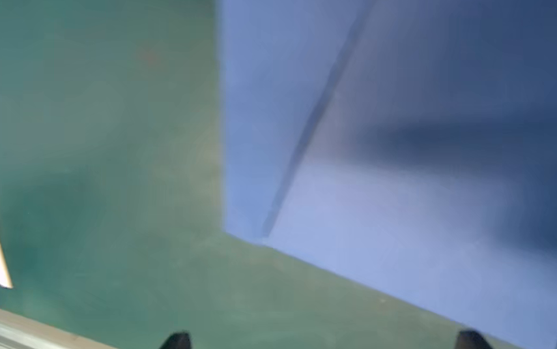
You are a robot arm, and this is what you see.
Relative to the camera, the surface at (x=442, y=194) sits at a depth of 12.3 centimetres.
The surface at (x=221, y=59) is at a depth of 14.1 centimetres.
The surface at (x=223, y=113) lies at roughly 15.0 centimetres from the camera.
